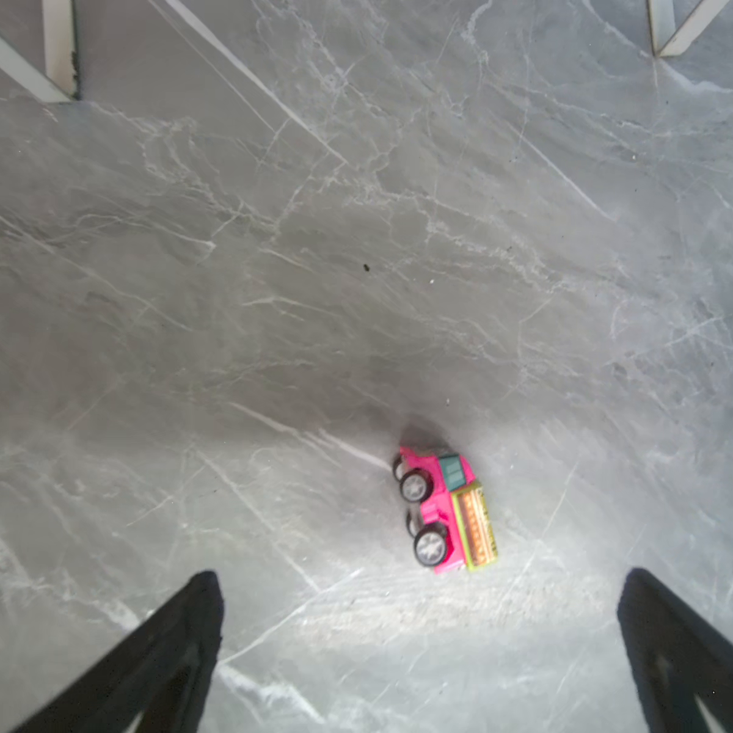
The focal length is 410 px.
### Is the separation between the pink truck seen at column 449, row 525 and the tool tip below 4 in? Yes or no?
Yes.

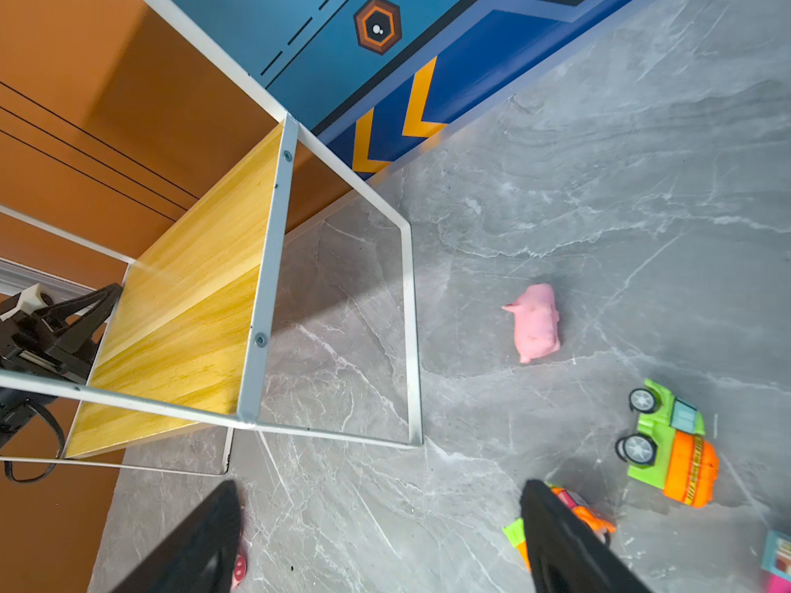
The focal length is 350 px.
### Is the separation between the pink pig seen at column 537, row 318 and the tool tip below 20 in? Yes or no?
Yes.

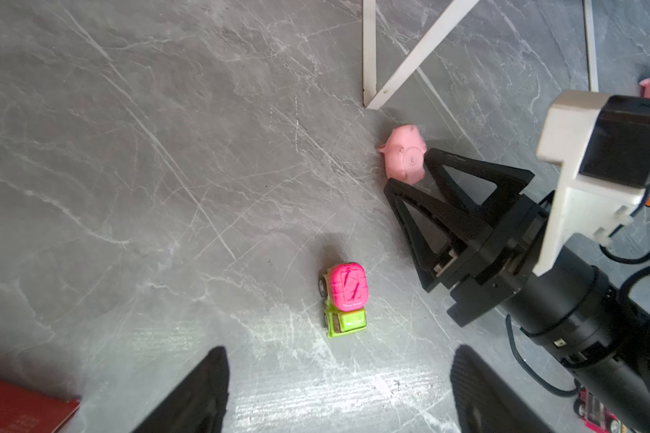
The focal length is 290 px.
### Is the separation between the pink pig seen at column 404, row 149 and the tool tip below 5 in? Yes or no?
No.

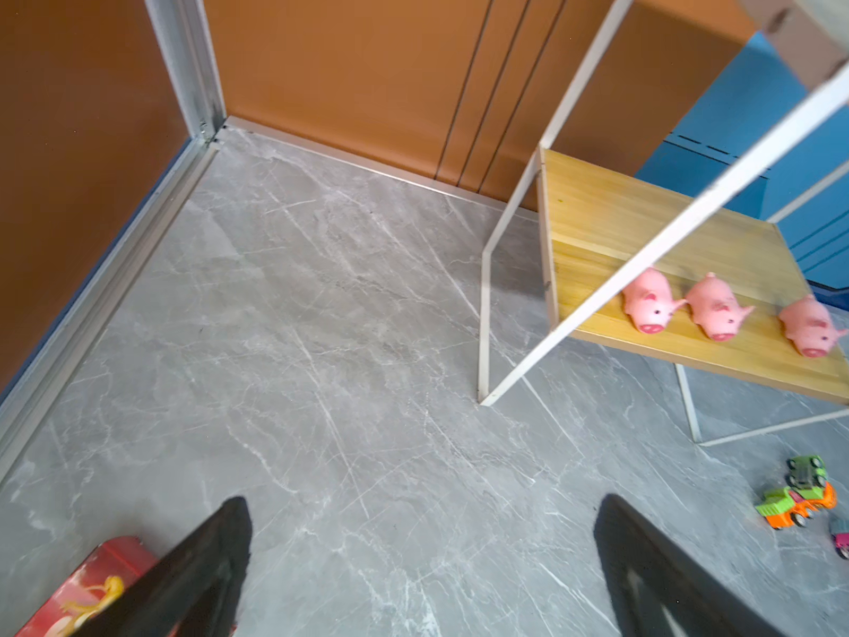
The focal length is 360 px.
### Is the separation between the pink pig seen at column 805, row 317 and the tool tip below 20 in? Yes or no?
Yes.

